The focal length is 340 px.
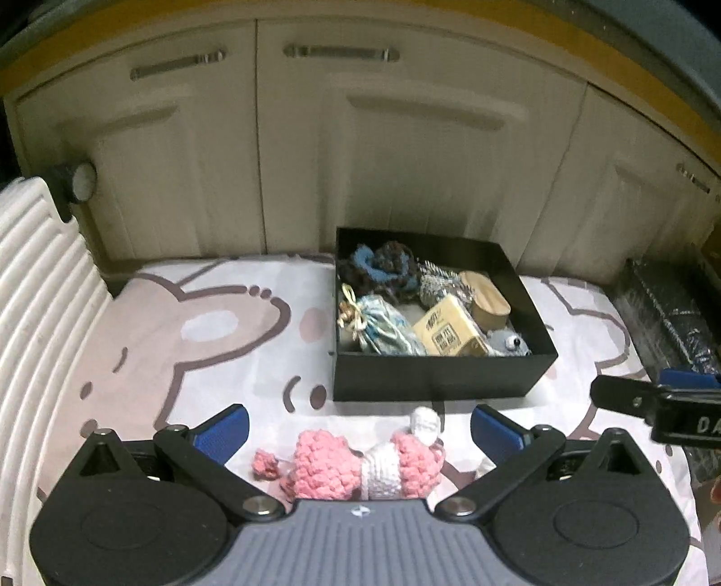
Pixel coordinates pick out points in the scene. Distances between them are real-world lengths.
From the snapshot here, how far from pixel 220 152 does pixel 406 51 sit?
0.21m

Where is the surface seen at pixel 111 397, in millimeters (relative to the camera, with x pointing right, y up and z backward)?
(-249, -84, -246)

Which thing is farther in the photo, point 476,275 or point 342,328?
point 476,275

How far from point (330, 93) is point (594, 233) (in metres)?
0.40

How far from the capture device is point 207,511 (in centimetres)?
5.0

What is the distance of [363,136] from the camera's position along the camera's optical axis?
30.1cm

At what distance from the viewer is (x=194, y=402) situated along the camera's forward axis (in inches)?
10.08

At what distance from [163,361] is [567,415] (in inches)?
16.06

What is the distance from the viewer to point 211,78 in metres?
0.23

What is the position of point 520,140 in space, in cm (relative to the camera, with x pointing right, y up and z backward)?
(17.0, 18.9, -30.4)

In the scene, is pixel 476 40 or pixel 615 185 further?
pixel 615 185

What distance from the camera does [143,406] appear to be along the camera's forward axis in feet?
0.81

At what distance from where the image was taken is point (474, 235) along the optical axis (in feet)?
1.30

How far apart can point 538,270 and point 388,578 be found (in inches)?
19.05

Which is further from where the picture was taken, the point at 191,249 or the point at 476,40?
the point at 191,249

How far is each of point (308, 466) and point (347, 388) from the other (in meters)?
0.08

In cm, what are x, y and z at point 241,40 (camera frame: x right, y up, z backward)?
(-11.3, 24.6, -21.0)

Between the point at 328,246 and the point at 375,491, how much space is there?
0.954ft

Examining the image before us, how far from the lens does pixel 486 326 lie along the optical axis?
13.04 inches

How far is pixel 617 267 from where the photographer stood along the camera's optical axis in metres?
0.43

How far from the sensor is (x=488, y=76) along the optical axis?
0.25 meters
